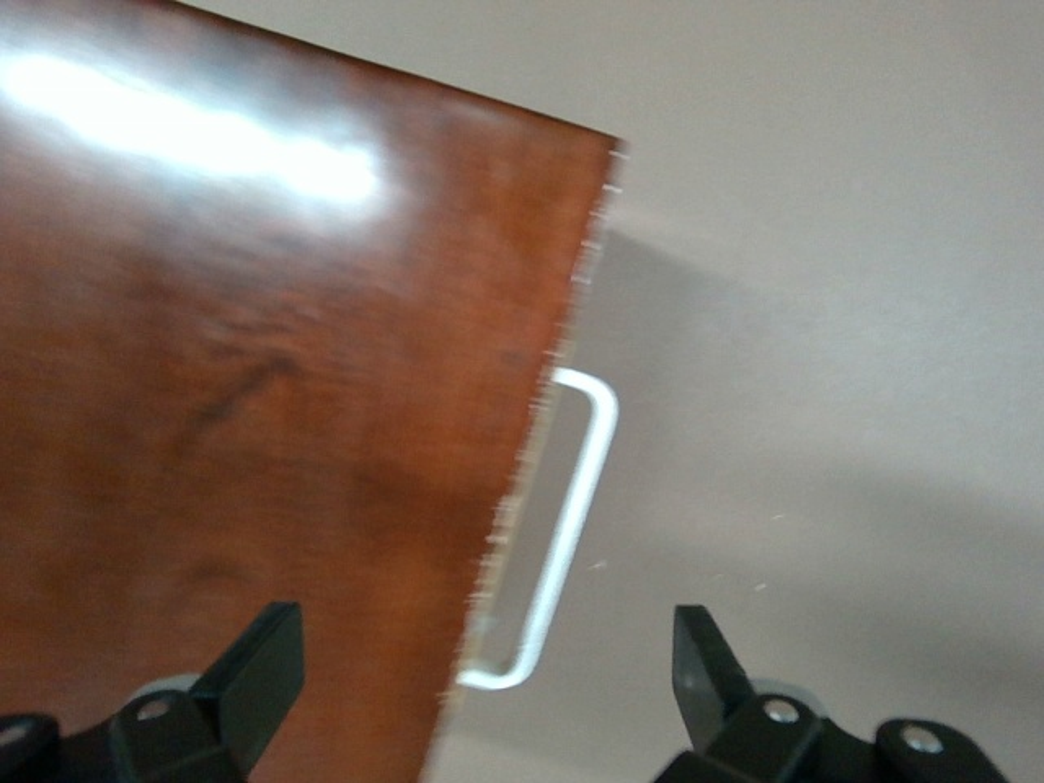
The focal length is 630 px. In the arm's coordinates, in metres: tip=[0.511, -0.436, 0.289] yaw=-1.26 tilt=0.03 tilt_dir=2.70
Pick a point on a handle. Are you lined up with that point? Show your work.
Handle: at (589, 464)
Going straight down, the gripper lands at: (506, 531)
Error right in the picture ≈ 0.048 m
Error up in the picture ≈ -0.018 m (measured parallel to the ground, though from here the point appears above the landing spot)
Picture right, in the arm's axes = (cos(yaw), sin(yaw)) = (cos(-1.26), sin(-1.26)) = (0.306, -0.952)
Picture up, in the arm's axes = (-sin(yaw), cos(yaw)) = (0.952, 0.306)
Move = error right * picture right + error up * picture up = 0.048 * (0.306, -0.952) + (-0.018) * (0.952, 0.306) = (-0.002, -0.051) m
Target = tip + move = (0.511, -0.436) + (-0.002, -0.051) = (0.509, -0.487) m
Distance to move = sqrt((-0.002)^2 + (-0.051)^2) = 0.051 m
Lined up (within 0.02 m)? 0.051 >= 0.02, so no
